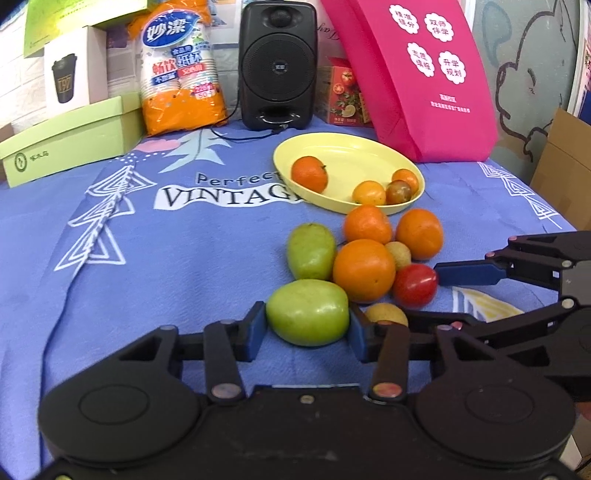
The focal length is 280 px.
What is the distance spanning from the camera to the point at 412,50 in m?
0.367

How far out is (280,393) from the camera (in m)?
0.058

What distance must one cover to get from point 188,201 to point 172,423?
24.2 centimetres

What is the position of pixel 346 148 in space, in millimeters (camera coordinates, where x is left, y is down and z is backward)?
(-59, -139, -385)

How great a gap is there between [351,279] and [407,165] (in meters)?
0.246

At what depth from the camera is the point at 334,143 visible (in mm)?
385

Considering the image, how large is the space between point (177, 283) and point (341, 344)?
11.8 cm

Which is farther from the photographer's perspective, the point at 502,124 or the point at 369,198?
the point at 502,124

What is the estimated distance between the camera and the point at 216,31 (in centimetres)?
39.2

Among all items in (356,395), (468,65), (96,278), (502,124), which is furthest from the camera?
(502,124)

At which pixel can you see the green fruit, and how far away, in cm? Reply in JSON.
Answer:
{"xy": [307, 312], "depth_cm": 13.8}

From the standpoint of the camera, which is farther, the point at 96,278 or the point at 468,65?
the point at 468,65

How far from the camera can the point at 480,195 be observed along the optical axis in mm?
340

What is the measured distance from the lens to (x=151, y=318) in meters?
0.151

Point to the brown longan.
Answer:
(386, 315)

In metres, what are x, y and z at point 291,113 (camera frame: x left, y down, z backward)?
(0.024, -0.222, -0.433)

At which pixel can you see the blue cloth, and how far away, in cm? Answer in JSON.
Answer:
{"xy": [148, 259], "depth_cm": 19.2}

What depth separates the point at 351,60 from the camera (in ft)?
1.291

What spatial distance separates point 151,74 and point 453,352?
512 mm

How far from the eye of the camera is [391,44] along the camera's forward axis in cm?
34.4
